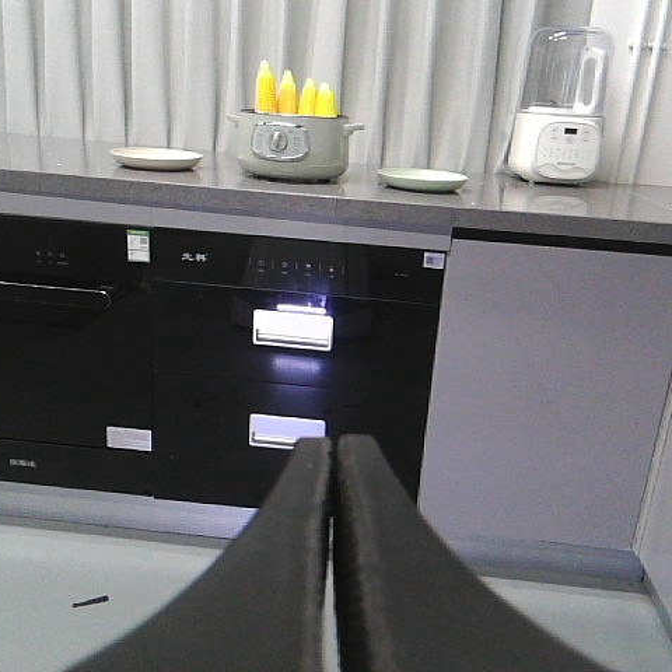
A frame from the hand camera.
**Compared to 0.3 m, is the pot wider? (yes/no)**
no

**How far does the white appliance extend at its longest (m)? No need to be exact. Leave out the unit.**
0.4

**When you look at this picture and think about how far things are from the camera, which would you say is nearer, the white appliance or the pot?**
pot

